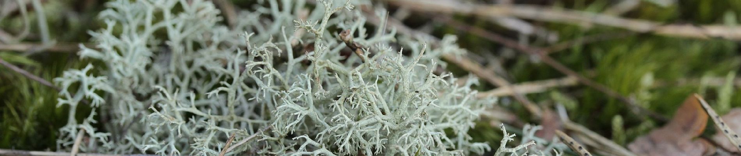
Question: Could you tell me how far apart the surface at (421, 3) and the bare stick at (556, 65) really are? Roughly is fine. Reply in plain English.
Answer: approx 0.03m

Question: Could you tell me how far apart the surface at (22, 18) and the surface at (281, 80) really are? Roughly is fine. Reply in plain English.
Answer: approx 0.05m

Question: Report the depth value at the surface at (421, 3). Roughly is fine. Reply in plain English.
Answer: Looks like 0.13m.

Question: the camera and the bare stick at (556, 65) more than 0.3m apart?
Answer: Nope

Question: How far is the surface at (22, 18) from me, looking through this camera? Roughly is fine. Reply in plain English.
Answer: 0.12m, roughly.

Question: Which is farther from the spot the photo was taken from, the surface at (281, 80) or the surface at (12, 20)? Reply in plain English.
Answer: The surface at (12, 20) is further away.

